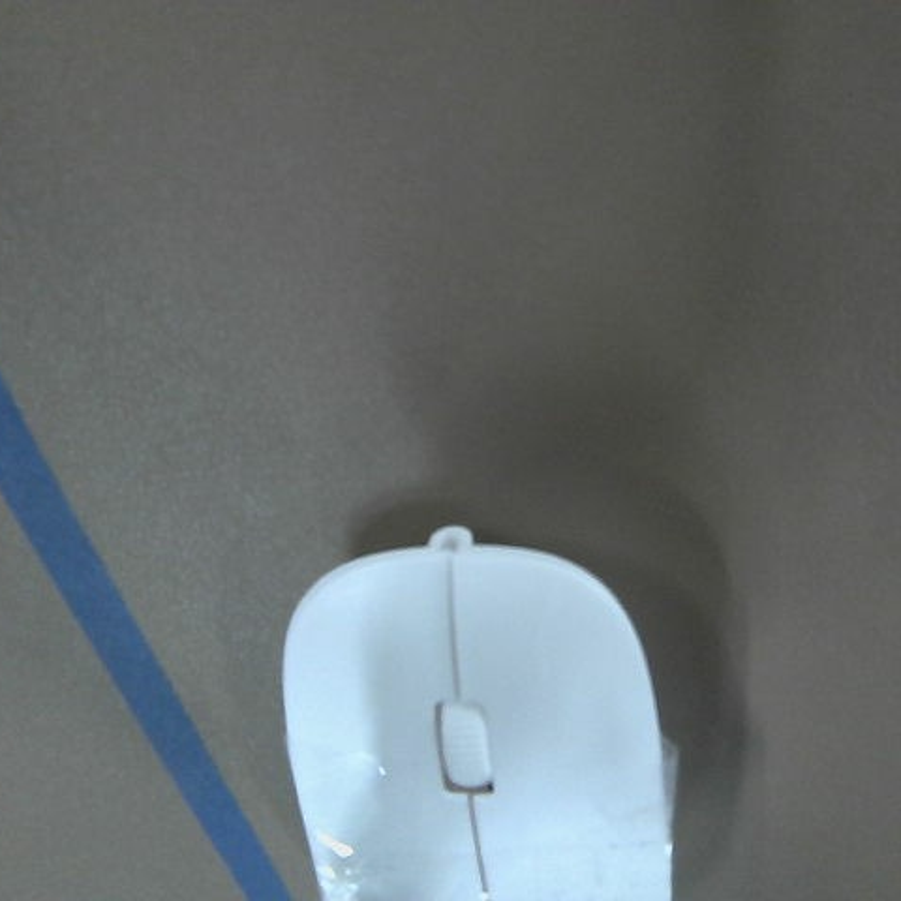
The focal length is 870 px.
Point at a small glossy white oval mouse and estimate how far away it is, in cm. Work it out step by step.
Pixel: (477, 746)
Endpoints: (286, 713), (656, 713)
Apparent size = 656 − 286 = 370 px
Real size ≈ 5.9 cm
Distance = focal length × real size / apparent size = 870 × 5.9 / 370 = 13.9 cm
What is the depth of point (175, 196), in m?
0.117
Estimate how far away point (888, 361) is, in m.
0.124
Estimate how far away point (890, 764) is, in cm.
16.5
